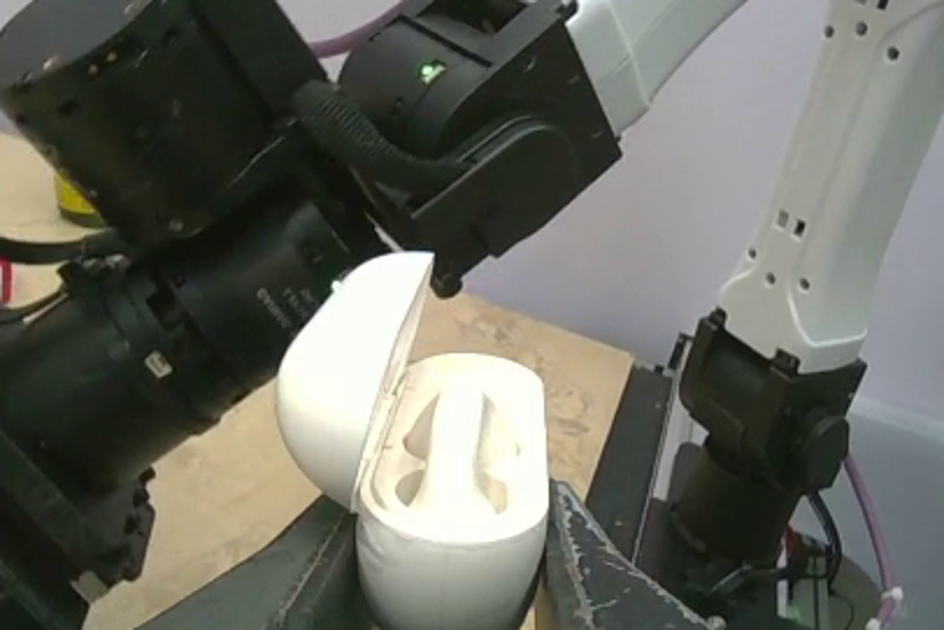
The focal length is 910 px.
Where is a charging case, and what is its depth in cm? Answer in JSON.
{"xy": [431, 445], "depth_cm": 11.9}
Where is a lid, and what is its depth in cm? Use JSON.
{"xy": [342, 368], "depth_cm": 11.4}
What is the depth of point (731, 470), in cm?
49.8
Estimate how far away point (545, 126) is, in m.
0.257
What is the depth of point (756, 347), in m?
0.457
